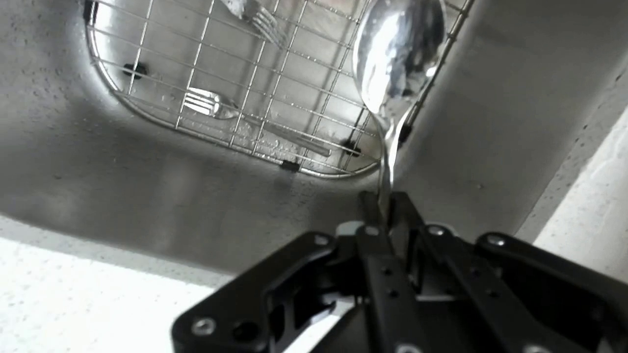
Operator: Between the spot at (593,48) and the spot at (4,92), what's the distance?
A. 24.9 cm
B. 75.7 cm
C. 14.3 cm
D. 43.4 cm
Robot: D
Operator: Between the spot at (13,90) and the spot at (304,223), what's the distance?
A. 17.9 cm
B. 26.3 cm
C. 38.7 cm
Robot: B
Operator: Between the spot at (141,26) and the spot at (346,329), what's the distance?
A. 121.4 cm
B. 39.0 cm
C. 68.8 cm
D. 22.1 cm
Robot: B
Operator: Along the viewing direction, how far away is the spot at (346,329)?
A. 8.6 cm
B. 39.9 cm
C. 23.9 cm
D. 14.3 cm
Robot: A
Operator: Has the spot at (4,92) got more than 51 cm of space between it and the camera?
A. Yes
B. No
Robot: B
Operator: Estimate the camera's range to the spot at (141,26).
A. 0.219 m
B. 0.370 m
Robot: B
